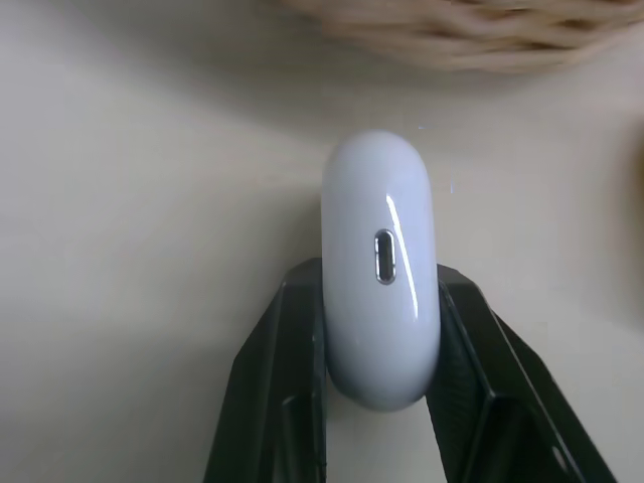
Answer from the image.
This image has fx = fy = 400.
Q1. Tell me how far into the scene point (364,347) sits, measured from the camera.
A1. From the viewpoint of this photo, point (364,347) is 6.6cm away.

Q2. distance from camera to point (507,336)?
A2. Point (507,336) is at a depth of 6.6cm.

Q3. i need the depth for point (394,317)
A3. Point (394,317) sits 6.6cm from the camera.

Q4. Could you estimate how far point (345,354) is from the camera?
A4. Point (345,354) sits 6.8cm from the camera.

